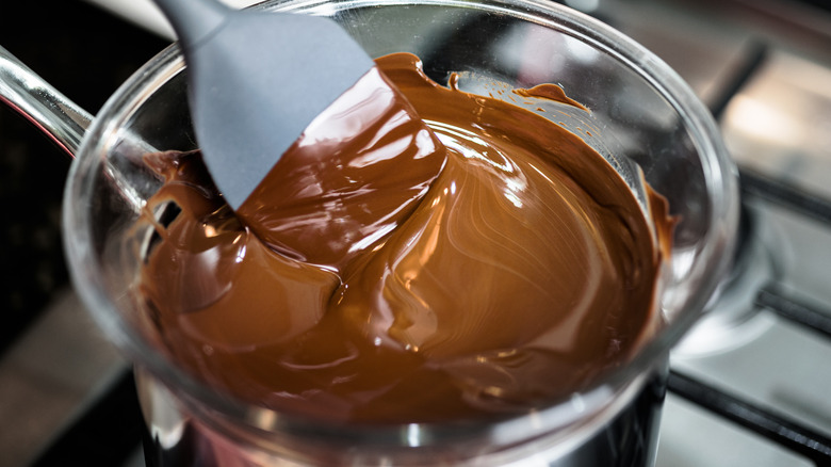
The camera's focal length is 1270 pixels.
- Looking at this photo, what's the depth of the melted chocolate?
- The melted chocolate sits 34.8 centimetres from the camera.
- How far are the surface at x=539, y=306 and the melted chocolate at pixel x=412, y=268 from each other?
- The actual distance between the surface at x=539, y=306 and the melted chocolate at pixel x=412, y=268 is close to 3.6 centimetres.
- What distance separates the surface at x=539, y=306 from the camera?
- The range from the camera to the surface at x=539, y=306 is 34.0 centimetres.
